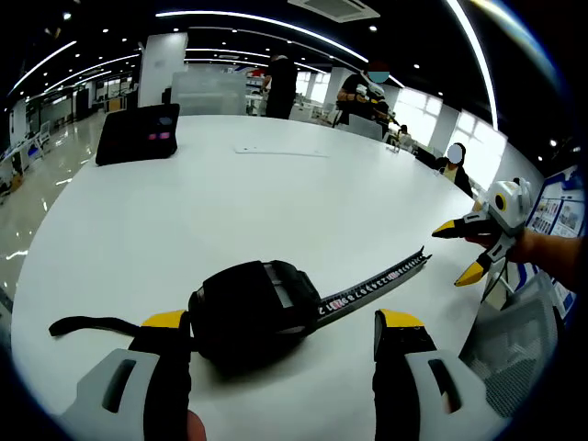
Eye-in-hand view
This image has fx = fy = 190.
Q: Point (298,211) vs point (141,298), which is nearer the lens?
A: point (141,298)
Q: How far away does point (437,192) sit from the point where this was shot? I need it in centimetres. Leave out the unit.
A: 71.2
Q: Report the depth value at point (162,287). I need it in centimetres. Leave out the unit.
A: 15.7
